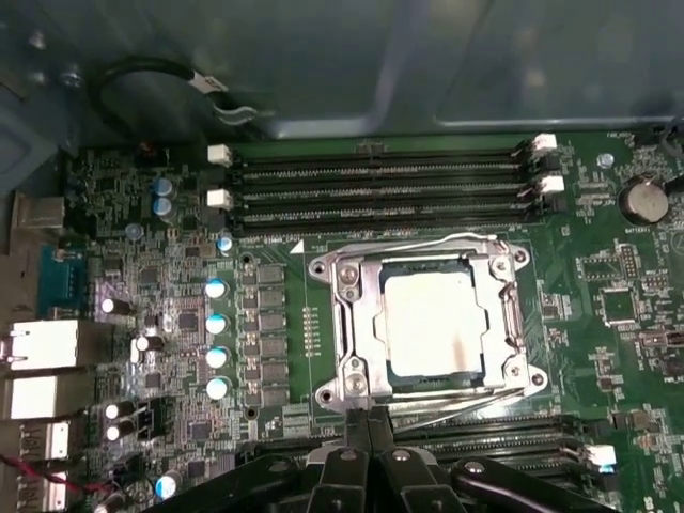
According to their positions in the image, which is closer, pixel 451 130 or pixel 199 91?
pixel 199 91

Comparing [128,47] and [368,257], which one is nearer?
[128,47]

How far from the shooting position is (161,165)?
7.83 inches

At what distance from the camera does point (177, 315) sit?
186mm

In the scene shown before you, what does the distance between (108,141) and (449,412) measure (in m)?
0.20

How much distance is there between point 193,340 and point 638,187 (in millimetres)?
222

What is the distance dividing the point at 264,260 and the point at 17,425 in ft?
0.37

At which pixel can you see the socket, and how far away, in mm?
(347,322), 185 mm

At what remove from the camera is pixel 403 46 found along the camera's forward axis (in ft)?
0.49

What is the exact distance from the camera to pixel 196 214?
0.20 m

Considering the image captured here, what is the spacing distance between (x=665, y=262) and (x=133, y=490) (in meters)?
0.26

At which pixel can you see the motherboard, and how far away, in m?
[161, 268], 0.189 m

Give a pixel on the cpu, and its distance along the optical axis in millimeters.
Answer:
(433, 322), 184 millimeters

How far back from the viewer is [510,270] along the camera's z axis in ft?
0.64

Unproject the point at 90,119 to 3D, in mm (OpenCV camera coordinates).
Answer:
(-102, -58, 170)

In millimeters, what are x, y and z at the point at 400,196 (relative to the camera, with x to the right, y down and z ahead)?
(28, -31, 199)

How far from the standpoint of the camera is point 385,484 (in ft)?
0.33

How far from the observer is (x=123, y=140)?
7.53 inches

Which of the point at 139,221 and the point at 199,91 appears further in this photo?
the point at 139,221

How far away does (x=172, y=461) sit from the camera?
0.574 feet
